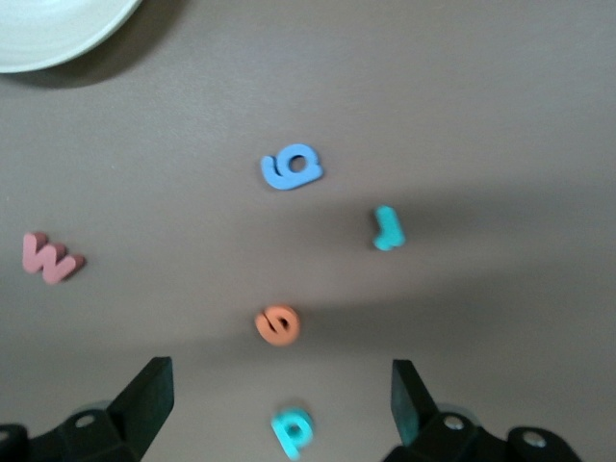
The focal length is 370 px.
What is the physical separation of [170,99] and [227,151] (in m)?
0.04

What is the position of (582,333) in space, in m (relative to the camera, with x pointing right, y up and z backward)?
(0.180, -0.067, -0.243)

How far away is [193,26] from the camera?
213 millimetres

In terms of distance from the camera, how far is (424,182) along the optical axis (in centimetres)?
22.7

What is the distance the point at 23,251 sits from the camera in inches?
9.43

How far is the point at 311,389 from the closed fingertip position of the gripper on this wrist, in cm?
10.4

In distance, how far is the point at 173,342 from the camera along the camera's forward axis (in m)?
0.25

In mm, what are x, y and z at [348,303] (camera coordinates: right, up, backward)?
(25, -46, -243)

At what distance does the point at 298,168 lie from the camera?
0.740 ft

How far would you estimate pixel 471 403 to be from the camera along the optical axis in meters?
0.26

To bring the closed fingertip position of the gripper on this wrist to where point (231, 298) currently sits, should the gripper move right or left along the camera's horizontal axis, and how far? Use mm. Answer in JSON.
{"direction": "left", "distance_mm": 41}

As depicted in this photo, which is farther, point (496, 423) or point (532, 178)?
point (496, 423)

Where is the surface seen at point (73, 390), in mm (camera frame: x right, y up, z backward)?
(-166, -111, -259)

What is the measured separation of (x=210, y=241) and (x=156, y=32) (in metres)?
0.13

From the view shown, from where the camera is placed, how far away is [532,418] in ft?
0.84

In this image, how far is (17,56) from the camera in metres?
0.20

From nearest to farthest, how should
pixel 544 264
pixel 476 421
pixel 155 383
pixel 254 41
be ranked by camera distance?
pixel 155 383, pixel 254 41, pixel 544 264, pixel 476 421

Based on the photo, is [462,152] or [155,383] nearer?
[155,383]

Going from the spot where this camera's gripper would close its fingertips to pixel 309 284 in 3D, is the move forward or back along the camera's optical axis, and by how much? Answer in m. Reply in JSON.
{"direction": "forward", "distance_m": 0.077}

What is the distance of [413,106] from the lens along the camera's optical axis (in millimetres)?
219

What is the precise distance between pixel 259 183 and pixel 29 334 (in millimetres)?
190

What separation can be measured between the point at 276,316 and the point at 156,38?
18.1 centimetres

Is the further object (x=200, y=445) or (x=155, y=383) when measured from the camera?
(x=200, y=445)

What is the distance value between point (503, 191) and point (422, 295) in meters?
0.08

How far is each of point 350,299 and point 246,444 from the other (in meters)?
0.13

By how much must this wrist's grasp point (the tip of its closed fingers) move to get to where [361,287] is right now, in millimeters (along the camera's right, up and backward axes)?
(44, 24, -77)

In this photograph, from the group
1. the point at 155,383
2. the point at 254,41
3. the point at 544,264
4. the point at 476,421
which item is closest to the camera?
the point at 155,383
